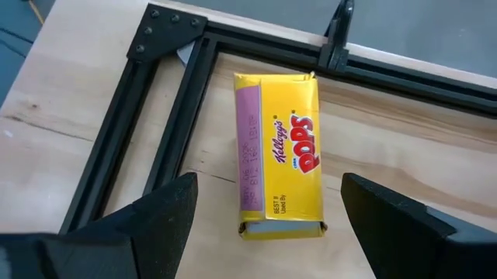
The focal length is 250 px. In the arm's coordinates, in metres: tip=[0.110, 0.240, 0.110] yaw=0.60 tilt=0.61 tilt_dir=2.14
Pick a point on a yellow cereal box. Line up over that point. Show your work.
Yellow cereal box: at (280, 155)
Going straight down, the gripper lands at: (273, 185)
Error right in the picture ≈ 0.003 m
Error up in the picture ≈ 0.011 m
Picture right, in the arm's axes = (cos(yaw), sin(yaw)) = (cos(0.60), sin(0.60)) = (0.825, 0.565)
Picture up, in the arm's axes = (-sin(yaw), cos(yaw)) = (-0.565, 0.825)
Move = error right × picture right + error up × picture up = 0.003 × (0.825, 0.565) + 0.011 × (-0.565, 0.825) = (-0.004, 0.011) m
Target = tip + move = (0.110, 0.240) + (-0.004, 0.011) = (0.106, 0.251) m
Length of the move = √((-0.004)² + 0.011²) = 0.012 m
Lined up already (within 0.02 m)? 0.012 < 0.02, so yes
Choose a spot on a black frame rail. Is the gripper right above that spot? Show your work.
Black frame rail: at (186, 116)
Going straight down, the gripper lands at: (273, 185)
Error right in the picture ≈ -0.066 m
Error up in the picture ≈ 0.072 m
Picture right, in the arm's axes = (cos(yaw), sin(yaw)) = (cos(0.60), sin(0.60)) = (0.825, 0.565)
Picture up, in the arm's axes = (-sin(yaw), cos(yaw)) = (-0.565, 0.825)
Move = error right × picture right + error up × picture up = -0.066 × (0.825, 0.565) + 0.072 × (-0.565, 0.825) = (-0.095, 0.022) m
Target = tip + move = (0.110, 0.240) + (-0.095, 0.022) = (0.015, 0.262) m
Length of the move = √((-0.095)² + 0.022²) = 0.098 m
Lined up (within 0.02 m)? 0.098 ≥ 0.02, so no
